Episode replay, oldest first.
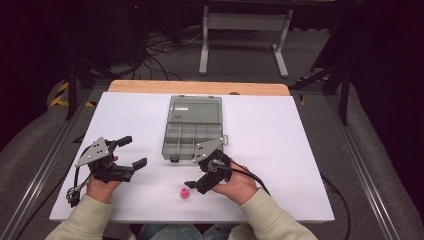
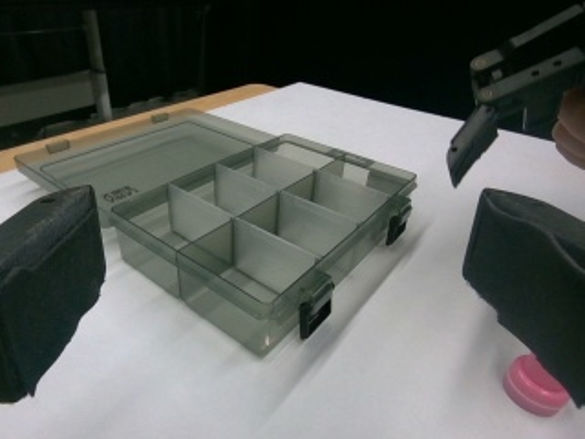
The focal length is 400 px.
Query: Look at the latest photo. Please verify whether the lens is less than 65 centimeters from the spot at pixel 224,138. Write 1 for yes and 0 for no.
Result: 1
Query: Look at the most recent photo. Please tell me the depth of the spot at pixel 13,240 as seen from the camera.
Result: ~6.3 centimeters
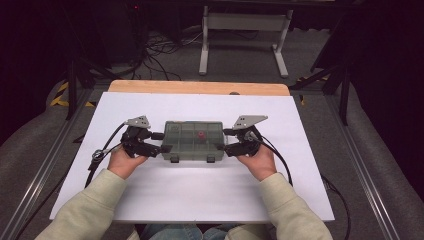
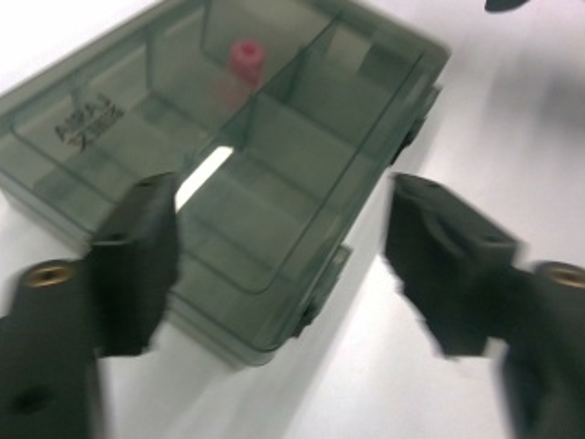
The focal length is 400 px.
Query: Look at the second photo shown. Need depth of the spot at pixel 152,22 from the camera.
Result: ~224.2 centimeters
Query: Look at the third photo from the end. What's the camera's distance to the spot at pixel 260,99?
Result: ~61.2 centimeters
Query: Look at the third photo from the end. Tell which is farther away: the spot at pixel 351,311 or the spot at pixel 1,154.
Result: The spot at pixel 1,154
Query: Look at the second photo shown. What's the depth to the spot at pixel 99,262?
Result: ~8.7 centimeters
